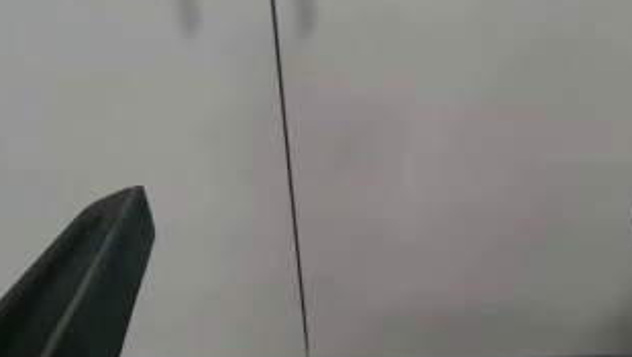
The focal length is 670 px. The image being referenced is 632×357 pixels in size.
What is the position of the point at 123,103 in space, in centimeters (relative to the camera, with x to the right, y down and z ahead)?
(-14.0, -5.4, 49.6)

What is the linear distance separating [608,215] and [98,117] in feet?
1.414

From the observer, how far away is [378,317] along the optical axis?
0.653 m

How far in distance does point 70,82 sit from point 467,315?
0.421 meters

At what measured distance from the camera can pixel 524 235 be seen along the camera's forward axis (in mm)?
587

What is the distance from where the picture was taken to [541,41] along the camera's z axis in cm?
47.0

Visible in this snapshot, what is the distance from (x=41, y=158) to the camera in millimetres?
526

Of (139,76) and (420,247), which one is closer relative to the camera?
(139,76)

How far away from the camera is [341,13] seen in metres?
0.456

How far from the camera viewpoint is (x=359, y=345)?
26.72 inches

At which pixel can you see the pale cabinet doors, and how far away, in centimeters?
(516, 103), 50.0 centimeters

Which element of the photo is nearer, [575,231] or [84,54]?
[84,54]

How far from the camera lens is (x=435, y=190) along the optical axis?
553 millimetres

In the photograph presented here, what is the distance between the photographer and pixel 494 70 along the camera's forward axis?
48.4cm

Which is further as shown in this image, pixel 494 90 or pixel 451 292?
pixel 451 292

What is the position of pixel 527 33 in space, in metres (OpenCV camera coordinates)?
(0.148, -0.101, 0.467)

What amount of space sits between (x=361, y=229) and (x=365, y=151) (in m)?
0.083

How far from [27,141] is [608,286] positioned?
53.6 centimetres
